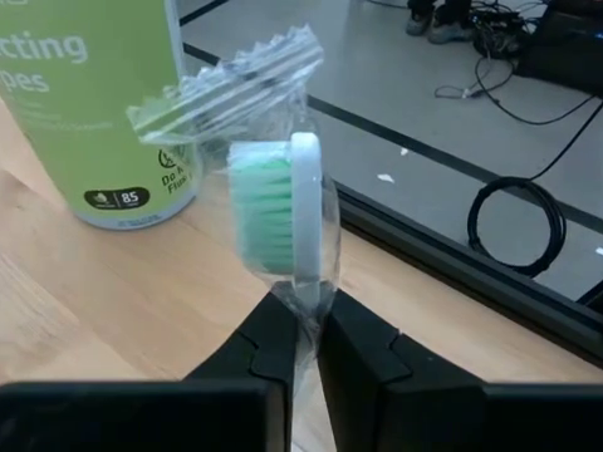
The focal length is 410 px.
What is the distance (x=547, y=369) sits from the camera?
238mm

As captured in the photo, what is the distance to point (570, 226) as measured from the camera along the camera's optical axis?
1.42 meters

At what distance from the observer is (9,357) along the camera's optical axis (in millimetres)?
216

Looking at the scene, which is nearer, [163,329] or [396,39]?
[163,329]

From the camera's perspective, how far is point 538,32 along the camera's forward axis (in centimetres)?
185.4

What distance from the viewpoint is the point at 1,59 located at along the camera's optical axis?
0.17 m

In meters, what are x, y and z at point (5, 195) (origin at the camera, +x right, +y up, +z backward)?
(-0.226, 0.024, -0.287)

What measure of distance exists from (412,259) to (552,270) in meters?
1.25

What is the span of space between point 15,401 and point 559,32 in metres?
2.27

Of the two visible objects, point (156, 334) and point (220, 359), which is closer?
point (220, 359)

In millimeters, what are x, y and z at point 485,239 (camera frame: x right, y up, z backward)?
(585, -42, -1355)

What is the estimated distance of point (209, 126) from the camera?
0.312ft

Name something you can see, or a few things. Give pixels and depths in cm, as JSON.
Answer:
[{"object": "plastic-wrapped green-bristled white toothbrush", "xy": [285, 207], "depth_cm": 7.9}]

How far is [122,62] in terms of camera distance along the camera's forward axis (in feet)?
0.61

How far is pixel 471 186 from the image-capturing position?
4.924 feet

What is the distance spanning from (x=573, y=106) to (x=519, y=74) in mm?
279

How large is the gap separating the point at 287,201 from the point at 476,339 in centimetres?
20.9

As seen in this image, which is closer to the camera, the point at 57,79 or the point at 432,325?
the point at 57,79
